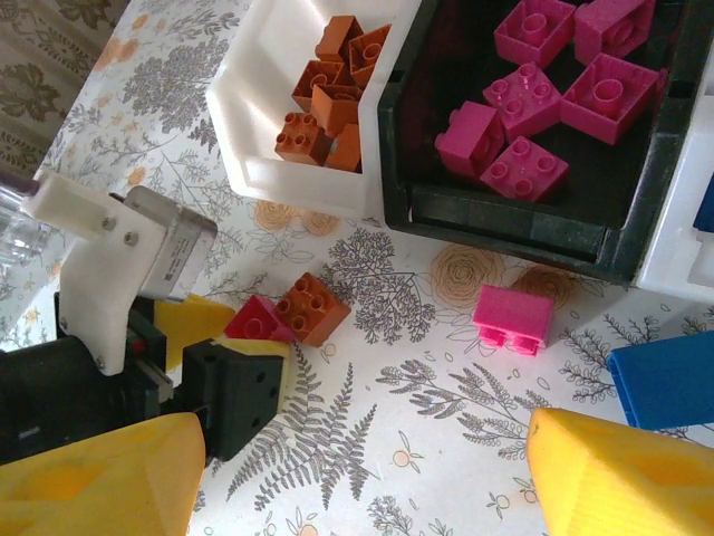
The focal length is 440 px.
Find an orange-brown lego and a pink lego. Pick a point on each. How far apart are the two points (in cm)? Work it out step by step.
Orange-brown lego: at (308, 309), depth ~ 25.5 cm
Pink lego: at (509, 315), depth ~ 19.5 cm
Gap in the image plane ~ 9.7 cm
Depth gap = 25.5 - 19.5 = 6.0 cm
Distance = sqrt(gap in the image plane**2 + depth gap**2) = sqrt(9.7**2 + 6.0**2) = 11.4 cm
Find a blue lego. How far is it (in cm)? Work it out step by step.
Location: (663, 379)
Edges: (659, 340), (671, 427)
Span in the image = sqrt((671 - 659)**2 + (427 - 340)**2) = 88 px
True span ~ 3.2 cm
Distance = focal length * true span / span in the image = 440 * 3.2 / 88 = 16.0 cm
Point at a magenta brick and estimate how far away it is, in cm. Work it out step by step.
Location: (614, 92)
Edges: (575, 81), (641, 112)
Span in the image = sqrt((641 - 575)**2 + (112 - 81)**2) = 73 px
True span ~ 3.5 cm
Distance = focal length * true span / span in the image = 440 * 3.5 / 73 = 21.1 cm
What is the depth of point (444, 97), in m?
0.23
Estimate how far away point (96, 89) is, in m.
0.49
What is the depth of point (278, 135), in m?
0.30
